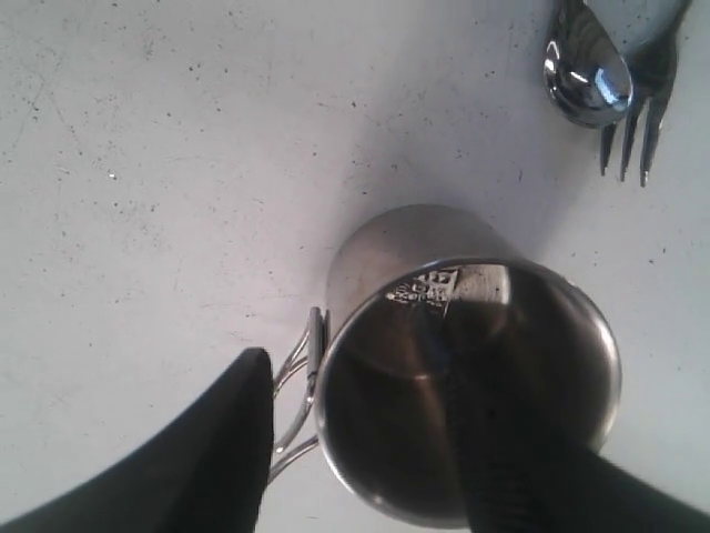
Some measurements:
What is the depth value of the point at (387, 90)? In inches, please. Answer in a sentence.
I'd say 7.7 inches.
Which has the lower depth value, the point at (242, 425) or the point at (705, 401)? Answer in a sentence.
Pretty sure it's the point at (242, 425).
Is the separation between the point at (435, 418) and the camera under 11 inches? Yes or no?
yes
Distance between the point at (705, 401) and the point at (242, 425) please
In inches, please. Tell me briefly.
Around 8.7 inches, point to point.
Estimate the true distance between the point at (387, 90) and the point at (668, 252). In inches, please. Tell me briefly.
Somewhere around 5.1 inches.
